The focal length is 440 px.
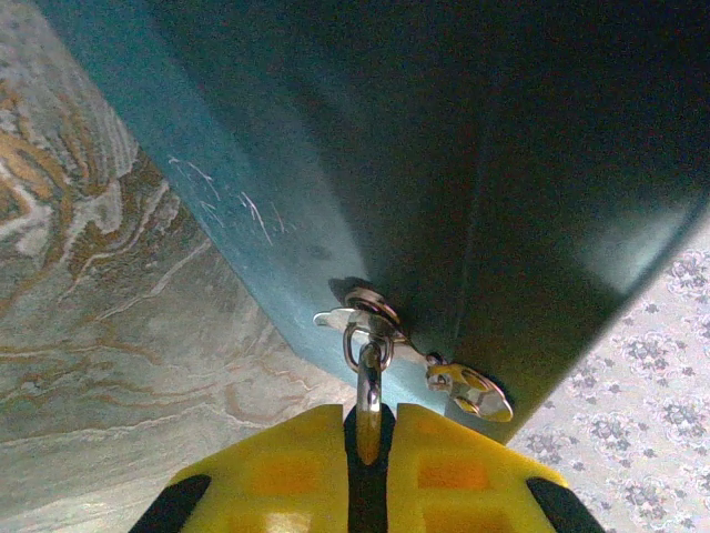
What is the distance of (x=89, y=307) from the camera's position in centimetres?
7.8

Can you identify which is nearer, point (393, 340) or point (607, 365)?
point (393, 340)

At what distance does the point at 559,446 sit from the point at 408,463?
618mm

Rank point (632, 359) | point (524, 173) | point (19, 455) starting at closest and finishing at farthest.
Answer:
point (524, 173), point (19, 455), point (632, 359)

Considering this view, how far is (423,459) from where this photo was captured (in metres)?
0.070

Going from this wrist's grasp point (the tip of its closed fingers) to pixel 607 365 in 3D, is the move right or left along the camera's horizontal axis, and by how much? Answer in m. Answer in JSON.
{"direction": "right", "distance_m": 0.331}

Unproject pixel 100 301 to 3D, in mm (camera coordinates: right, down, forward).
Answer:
(-47, 6, 80)

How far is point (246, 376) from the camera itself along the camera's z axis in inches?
5.49

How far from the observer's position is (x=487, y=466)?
6.6cm

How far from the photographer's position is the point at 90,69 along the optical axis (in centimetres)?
6.4

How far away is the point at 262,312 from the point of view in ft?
0.437

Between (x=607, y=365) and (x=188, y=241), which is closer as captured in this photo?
(x=188, y=241)

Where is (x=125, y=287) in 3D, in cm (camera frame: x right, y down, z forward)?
(-4.4, 0.4, 8.4)

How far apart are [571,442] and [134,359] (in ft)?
2.061

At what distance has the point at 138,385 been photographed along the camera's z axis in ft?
0.318

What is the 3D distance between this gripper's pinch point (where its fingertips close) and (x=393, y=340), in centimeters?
2.0

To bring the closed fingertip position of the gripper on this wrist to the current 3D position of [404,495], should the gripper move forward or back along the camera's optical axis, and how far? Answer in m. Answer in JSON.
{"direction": "back", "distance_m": 0.035}

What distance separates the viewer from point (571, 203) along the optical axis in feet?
0.165

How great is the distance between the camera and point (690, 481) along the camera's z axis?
53.0 cm

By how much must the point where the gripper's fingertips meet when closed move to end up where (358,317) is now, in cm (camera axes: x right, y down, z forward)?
(-0.1, -2.3, 0.3)

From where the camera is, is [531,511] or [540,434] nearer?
[531,511]

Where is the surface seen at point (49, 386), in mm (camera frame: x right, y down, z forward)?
(-54, 22, 77)

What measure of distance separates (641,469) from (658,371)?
0.415ft

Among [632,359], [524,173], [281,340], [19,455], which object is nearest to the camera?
[524,173]

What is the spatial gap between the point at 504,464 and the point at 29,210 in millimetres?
80

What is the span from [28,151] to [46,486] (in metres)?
0.067

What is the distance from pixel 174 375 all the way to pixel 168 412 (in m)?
0.011
